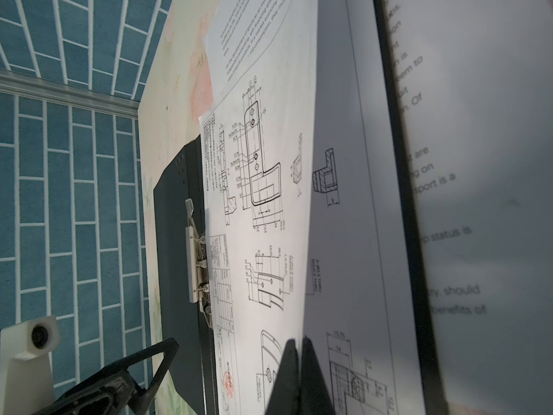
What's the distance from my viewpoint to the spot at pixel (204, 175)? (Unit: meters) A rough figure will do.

It's about 0.26 m away.

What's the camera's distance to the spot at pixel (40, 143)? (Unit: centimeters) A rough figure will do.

Approximately 55 cm.

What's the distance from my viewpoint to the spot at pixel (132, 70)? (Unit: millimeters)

Estimated at 548 mm.

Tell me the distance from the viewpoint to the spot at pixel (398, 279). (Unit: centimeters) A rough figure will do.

It's 9 cm away.

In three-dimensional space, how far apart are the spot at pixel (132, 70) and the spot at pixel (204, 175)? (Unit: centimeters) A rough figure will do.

About 45 cm.

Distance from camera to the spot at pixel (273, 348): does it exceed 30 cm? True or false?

false

